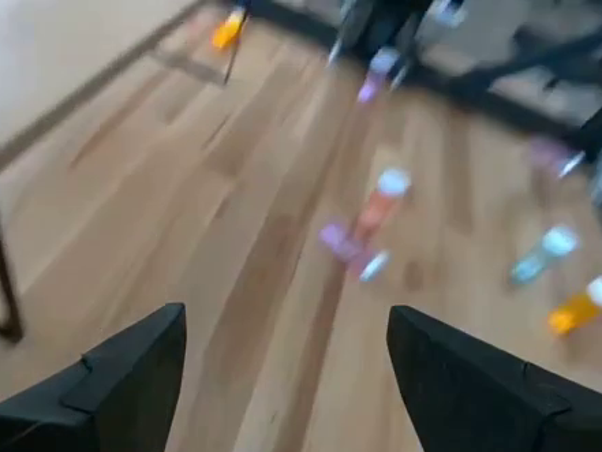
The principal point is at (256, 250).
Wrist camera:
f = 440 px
1. From the spot where the gripper fingertips meet, where is the small pink bottle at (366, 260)? I want three numbers in mm, along the camera axes x right, y down, z forward.
(97, -9, 317)
